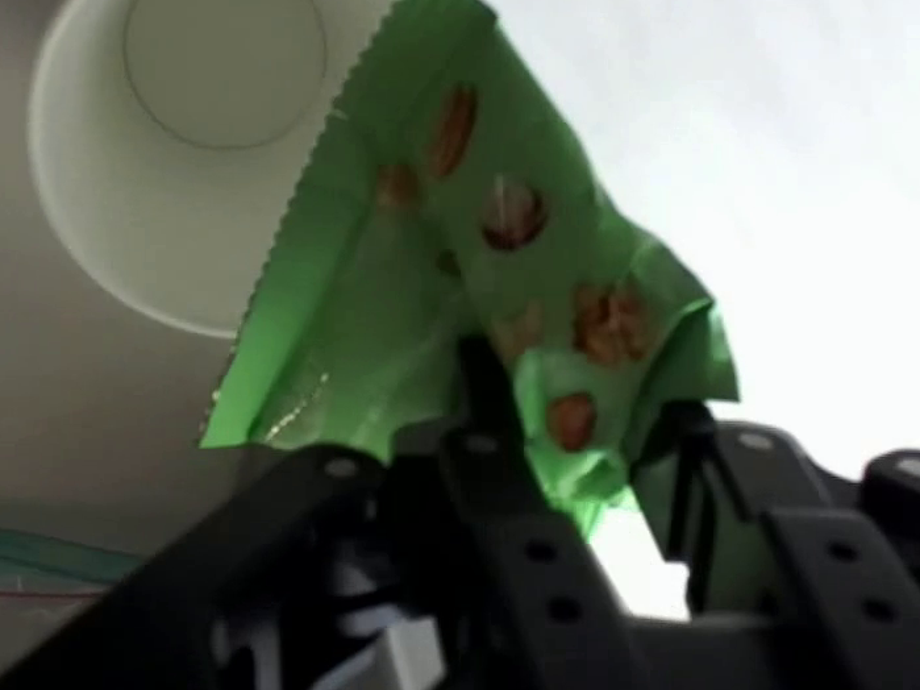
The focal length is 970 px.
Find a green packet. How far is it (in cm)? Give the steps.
Pixel: (383, 296)
Edge pixels: (291, 196), (736, 371)
Span in the image = √((736 − 291)² + (371 − 196)²) = 478 px
Physical span ≈ 7.8 cm
Distance from the camera = focal length × physical span ÷ span in the image = 970 × 7.8 ÷ 478 = 15.8 cm
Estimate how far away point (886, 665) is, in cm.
8.0
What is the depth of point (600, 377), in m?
0.149
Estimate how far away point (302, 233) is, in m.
0.168
